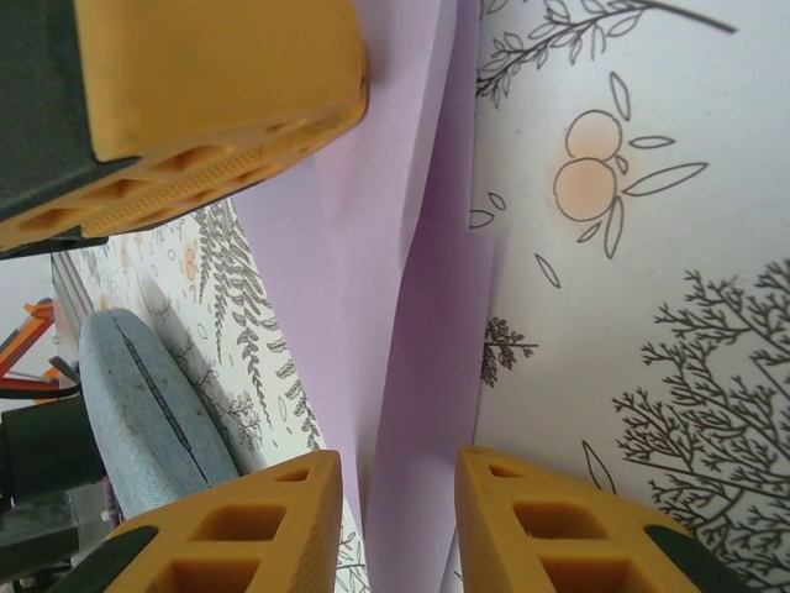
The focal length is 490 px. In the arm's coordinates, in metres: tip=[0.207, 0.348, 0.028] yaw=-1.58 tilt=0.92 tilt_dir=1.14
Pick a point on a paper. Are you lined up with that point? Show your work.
Paper: at (632, 179)
Where the gripper would land if it went straight down: (436, 457)
Gap right in the image ≈ 0.036 m
Gap up in the image ≈ 0.053 m
Image right, in the arm's axes = (cos(yaw), sin(yaw)) = (cos(-1.58), sin(-1.58)) = (-0.009, -1.000)
Image up, in the arm's axes = (-sin(yaw), cos(yaw)) = (1.000, -0.009)
Move = gap right * image right + gap up * image up = 0.036 * (-0.009, -1.000) + 0.053 * (1.000, -0.009) = (0.053, -0.036) m
New position = tip + move = (0.207, 0.348) + (0.053, -0.036) = (0.260, 0.312) m
Distance to move = sqrt(0.053^2 + (-0.036)^2) = 0.064 m
Lined up (within 0.02 m)? 0.064 >= 0.02, so no
